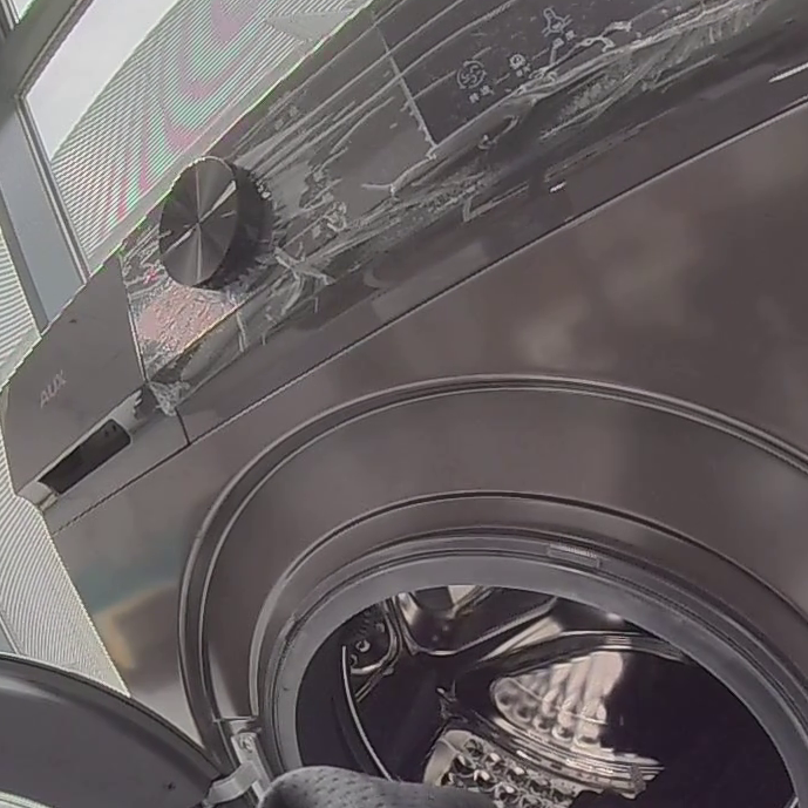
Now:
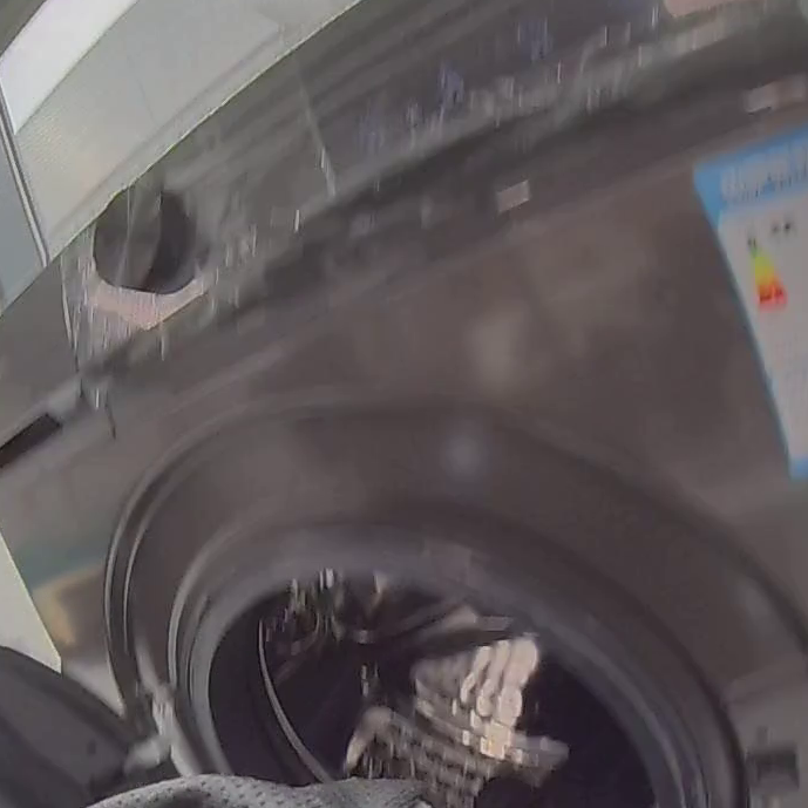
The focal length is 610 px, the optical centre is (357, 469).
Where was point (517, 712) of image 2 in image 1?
[601, 726]
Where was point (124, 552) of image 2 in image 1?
[201, 569]
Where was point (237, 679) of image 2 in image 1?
[322, 705]
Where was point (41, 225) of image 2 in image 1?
[81, 251]
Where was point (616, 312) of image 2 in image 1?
[755, 267]
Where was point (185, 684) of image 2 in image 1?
[269, 712]
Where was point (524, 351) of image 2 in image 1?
[646, 318]
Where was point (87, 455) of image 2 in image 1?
[157, 466]
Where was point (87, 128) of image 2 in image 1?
[122, 152]
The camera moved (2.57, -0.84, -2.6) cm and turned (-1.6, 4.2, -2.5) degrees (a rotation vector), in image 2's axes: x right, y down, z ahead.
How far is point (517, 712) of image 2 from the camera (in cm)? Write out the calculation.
In image 1: (601, 726)
Lens distortion: too large to triangulate
Depth by eye ≈ 60.8 cm
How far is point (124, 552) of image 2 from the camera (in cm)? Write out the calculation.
In image 1: (201, 569)
Lens distortion: too large to triangulate
Depth by eye ≈ 37.5 cm
